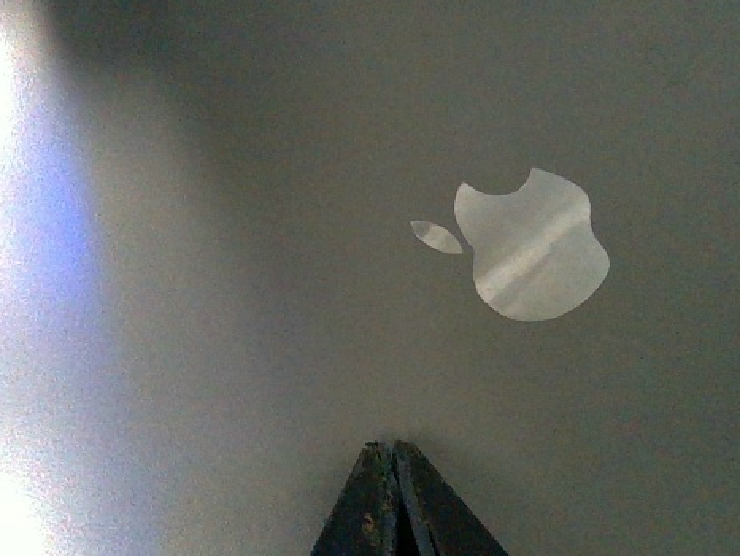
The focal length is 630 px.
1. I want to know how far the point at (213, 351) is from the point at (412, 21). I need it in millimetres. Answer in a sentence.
The segment joining the point at (213, 351) and the point at (412, 21) has a length of 81mm.
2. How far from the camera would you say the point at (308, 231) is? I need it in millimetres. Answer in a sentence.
The distance between the lens and the point at (308, 231) is 115mm.
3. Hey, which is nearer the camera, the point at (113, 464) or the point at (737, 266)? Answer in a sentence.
Of the point at (113, 464) and the point at (737, 266), nearest the camera position is the point at (113, 464).
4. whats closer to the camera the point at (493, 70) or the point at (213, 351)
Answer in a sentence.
Weighing the point at (493, 70) against the point at (213, 351) for camera distance, the nearer is the point at (213, 351).
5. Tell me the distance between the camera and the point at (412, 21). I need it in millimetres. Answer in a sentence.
The depth at the point at (412, 21) is 137mm.
